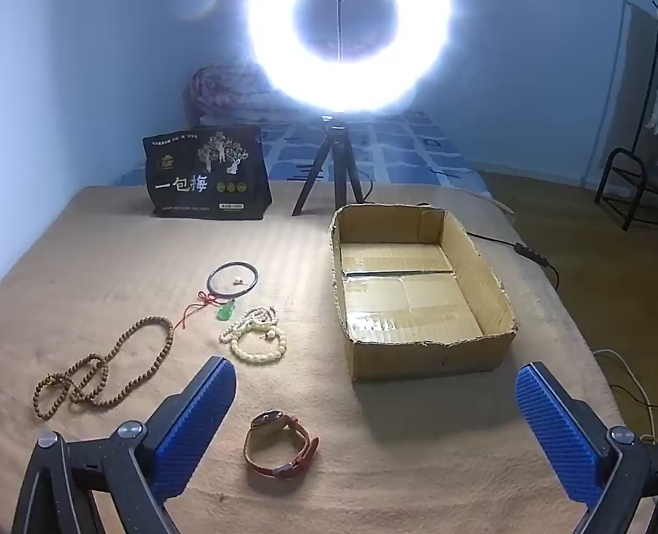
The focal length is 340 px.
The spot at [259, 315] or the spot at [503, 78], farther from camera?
The spot at [503, 78].

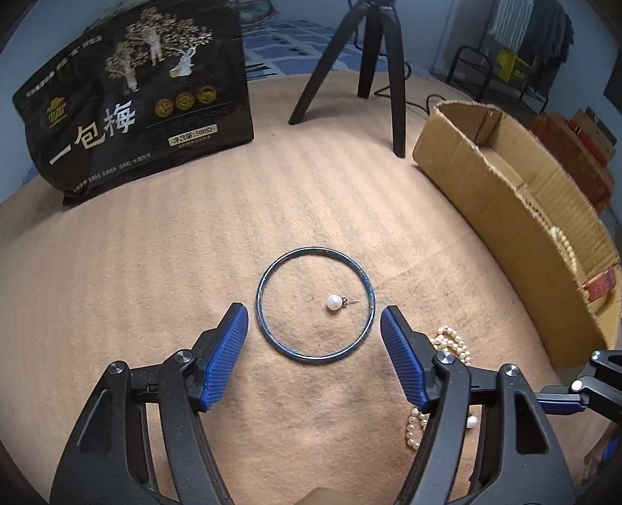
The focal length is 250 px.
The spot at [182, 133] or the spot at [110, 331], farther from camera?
The spot at [182, 133].

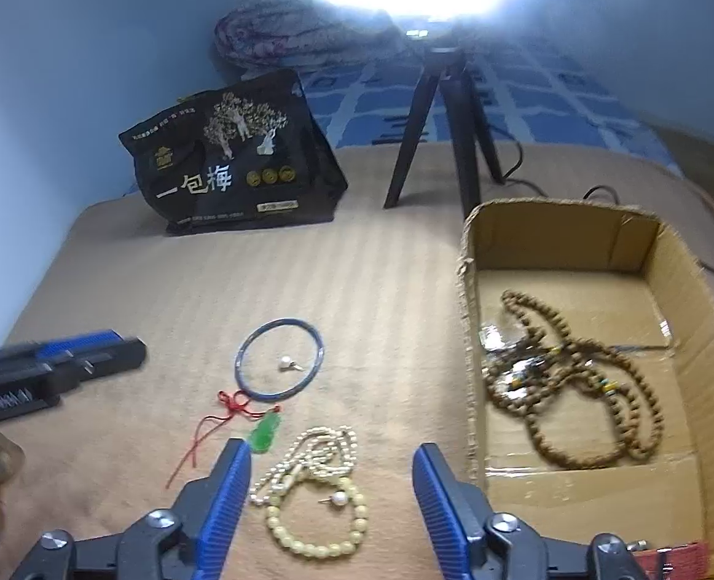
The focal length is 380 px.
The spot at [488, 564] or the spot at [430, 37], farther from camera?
The spot at [430, 37].

